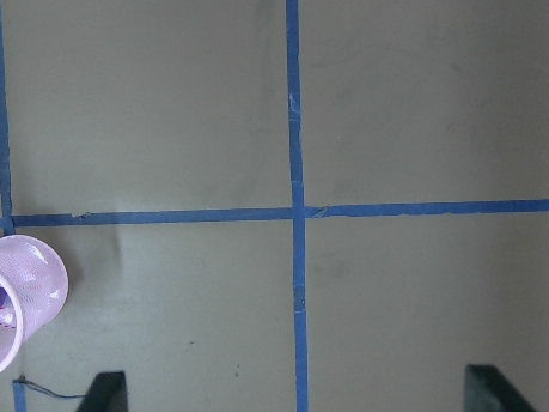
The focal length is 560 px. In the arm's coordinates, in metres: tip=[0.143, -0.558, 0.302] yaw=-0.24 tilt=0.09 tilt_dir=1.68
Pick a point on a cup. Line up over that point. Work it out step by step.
Cup: at (41, 279)
Going straight down, the gripper lands at: (278, 239)
Error right in the image ~ -0.185 m
Error up in the image ~ -0.022 m
Image right, in the arm's axes = (cos(yaw), sin(yaw)) = (cos(-0.24), sin(-0.24)) = (0.971, -0.238)
Image up, in the arm's axes = (-sin(yaw), cos(yaw)) = (0.238, 0.971)
Move = error right * image right + error up * image up = -0.185 * (0.971, -0.238) + (-0.022) * (0.238, 0.971) = (-0.185, 0.023) m
Target = tip + move = (0.143, -0.558) + (-0.185, 0.023) = (-0.042, -0.535) m
Distance to move = sqrt((-0.185)**2 + 0.023**2) = 0.186 m
Lined up to begin with (within 0.02 m)? 0.186 >= 0.02, so no
